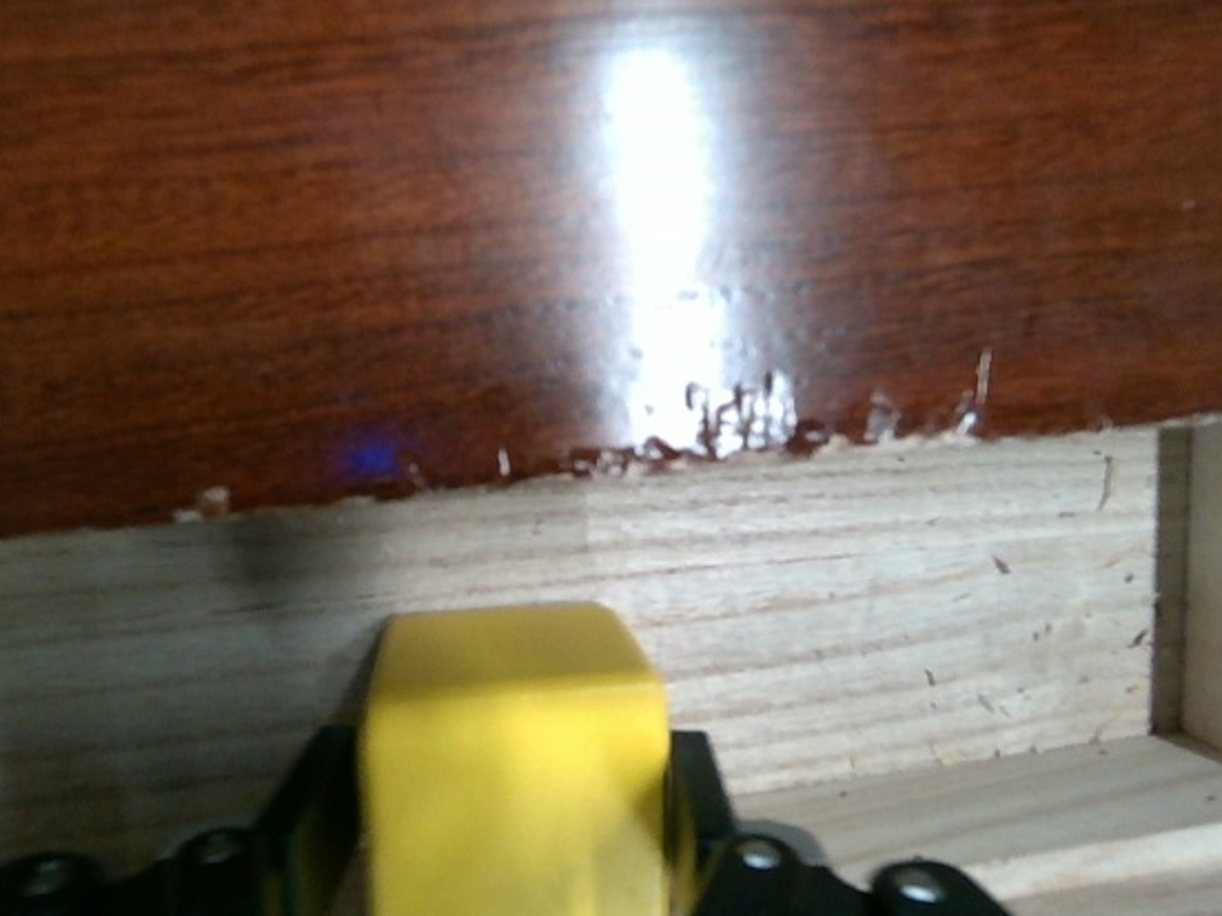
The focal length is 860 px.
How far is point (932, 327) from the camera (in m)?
0.103
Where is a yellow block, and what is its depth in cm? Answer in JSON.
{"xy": [513, 768], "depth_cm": 13.8}
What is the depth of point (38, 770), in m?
0.169
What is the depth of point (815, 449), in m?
0.101
